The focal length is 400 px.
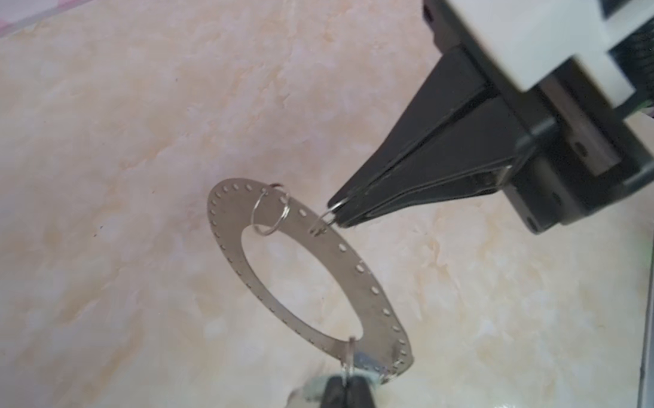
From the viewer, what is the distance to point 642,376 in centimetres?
36.0

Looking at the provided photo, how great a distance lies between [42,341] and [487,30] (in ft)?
1.131

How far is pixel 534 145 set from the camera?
0.432 feet

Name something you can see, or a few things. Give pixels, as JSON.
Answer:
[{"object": "key ring", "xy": [280, 211]}]

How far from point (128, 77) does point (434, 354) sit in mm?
406

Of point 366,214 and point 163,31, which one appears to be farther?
point 163,31

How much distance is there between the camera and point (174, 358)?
0.309 metres

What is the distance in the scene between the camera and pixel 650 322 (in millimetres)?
389

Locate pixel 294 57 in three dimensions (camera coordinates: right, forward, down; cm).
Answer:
(-4.2, 51.0, -17.9)

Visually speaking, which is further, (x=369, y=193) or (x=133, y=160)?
(x=133, y=160)

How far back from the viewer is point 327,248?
184 mm

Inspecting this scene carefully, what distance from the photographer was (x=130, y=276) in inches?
13.16

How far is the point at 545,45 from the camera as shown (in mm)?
75

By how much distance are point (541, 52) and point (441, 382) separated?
30.3 cm

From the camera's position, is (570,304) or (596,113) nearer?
(596,113)

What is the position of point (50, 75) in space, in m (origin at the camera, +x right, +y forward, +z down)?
(-0.289, 0.428, -0.128)

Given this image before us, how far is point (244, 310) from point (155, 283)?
0.073 meters

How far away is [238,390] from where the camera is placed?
30.4cm
